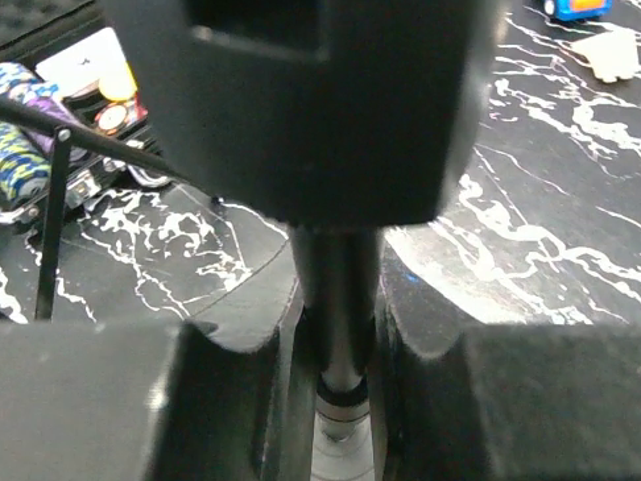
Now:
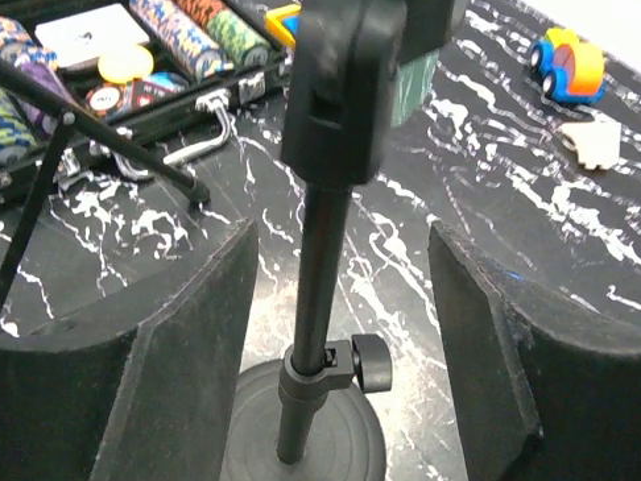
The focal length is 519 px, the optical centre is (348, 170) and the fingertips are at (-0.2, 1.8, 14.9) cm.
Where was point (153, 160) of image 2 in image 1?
[166, 165]
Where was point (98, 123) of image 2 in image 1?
[109, 140]
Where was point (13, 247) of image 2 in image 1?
[43, 269]
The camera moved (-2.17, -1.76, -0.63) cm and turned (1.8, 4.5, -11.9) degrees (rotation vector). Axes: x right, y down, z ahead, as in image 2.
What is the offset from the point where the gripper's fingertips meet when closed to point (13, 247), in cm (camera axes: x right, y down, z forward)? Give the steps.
In image 1: (43, 269)
Lens distortion: small
Without the rotation = (43, 269) rotated by (-1.8, -4.5, 11.9) degrees = (-33, 218)
Parallax in x = -33 - 13 = -46 px
Pixels from centre = -33 - 348 = -381 px
Depth = (focal length * move right - pixels from centre * move ahead) / parallax = (519 * (-2.17) - (-381) * (-0.63)) / (-46) = (-1126.23 - 240.03) / (-46) = -1366.26 / (-46) = 29.7 cm
Right of the camera: about -19.4 cm
Down from the camera: about 4.5 cm
Offset = (right, down, depth) - fingertips = (-19.4, 4.5, 29.7) - (-0.2, 1.8, 14.9) = (-19.2, 2.7, 14.8) cm
Between the fingers? no
